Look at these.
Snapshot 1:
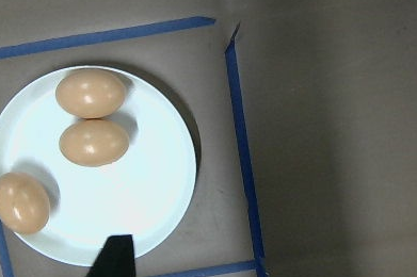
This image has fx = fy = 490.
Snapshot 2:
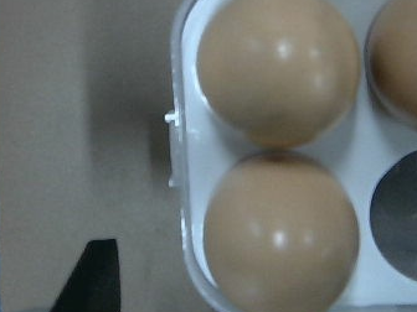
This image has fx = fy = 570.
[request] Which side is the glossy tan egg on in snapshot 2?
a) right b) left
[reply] a
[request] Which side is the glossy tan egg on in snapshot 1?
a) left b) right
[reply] a
